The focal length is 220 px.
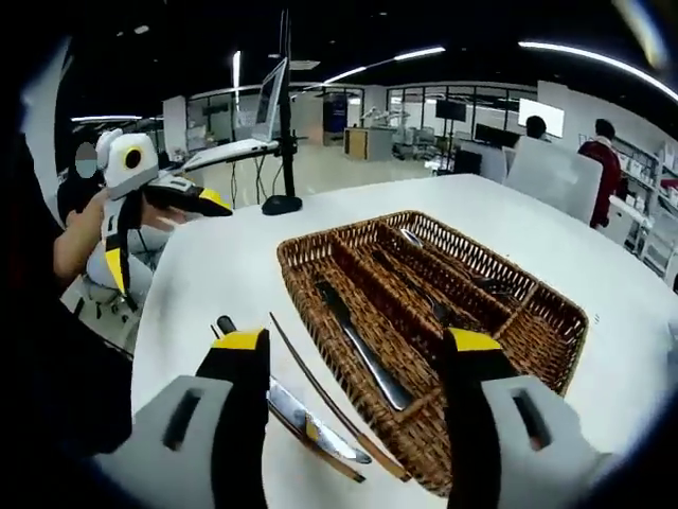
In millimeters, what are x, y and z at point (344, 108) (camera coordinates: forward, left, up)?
(5479, 135, 3581)

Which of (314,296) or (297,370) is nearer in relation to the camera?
(297,370)

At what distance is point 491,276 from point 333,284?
0.23m

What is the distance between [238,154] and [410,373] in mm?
607

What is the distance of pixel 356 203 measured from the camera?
595 millimetres

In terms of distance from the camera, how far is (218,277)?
0.31 metres

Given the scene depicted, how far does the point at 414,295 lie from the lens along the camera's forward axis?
27.1 cm

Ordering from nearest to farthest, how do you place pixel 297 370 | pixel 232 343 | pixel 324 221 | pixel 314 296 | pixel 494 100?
pixel 232 343 → pixel 297 370 → pixel 314 296 → pixel 324 221 → pixel 494 100

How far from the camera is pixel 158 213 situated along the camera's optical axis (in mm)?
222

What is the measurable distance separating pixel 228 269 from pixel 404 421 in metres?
0.33

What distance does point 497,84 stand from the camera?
10.754 feet

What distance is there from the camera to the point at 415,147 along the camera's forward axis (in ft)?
14.81

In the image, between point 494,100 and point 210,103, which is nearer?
point 494,100

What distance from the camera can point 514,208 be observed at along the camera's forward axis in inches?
24.78

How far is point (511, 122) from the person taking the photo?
337.1 cm

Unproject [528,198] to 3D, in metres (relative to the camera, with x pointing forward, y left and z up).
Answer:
(0.744, -0.779, 0.173)

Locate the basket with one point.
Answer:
[531,350]

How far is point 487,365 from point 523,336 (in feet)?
0.68
